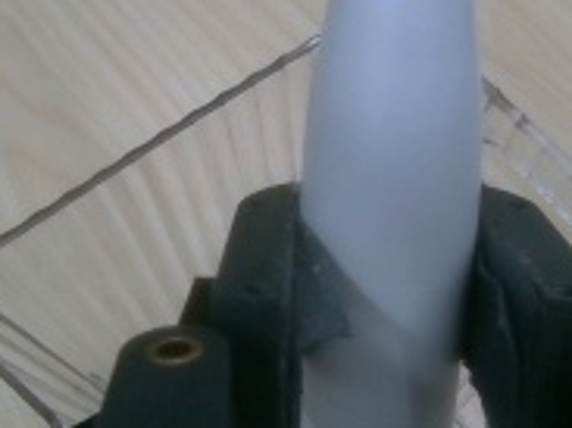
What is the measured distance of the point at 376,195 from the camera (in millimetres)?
85

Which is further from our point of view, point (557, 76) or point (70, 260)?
point (557, 76)

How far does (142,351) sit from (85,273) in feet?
0.53

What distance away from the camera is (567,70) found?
26.5cm

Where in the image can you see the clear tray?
(7, 320)

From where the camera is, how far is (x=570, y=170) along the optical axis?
244 millimetres

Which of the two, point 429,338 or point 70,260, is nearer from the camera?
point 429,338

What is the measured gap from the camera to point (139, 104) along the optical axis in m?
0.26

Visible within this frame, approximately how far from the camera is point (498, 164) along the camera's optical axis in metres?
0.25

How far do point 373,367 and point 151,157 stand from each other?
0.555ft

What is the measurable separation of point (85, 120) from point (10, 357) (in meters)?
0.09

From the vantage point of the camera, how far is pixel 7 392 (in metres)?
0.21

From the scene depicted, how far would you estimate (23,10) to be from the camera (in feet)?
0.93

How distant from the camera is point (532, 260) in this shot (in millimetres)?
80

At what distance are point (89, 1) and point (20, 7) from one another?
0.092 ft

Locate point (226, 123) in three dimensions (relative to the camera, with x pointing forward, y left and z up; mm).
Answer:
(252, 22, 34)

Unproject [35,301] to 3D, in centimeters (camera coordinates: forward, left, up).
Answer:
(22.1, 8.0, -2.8)

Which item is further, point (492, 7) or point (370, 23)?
point (492, 7)

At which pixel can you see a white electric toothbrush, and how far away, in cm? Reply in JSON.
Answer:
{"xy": [392, 179], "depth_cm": 8.4}
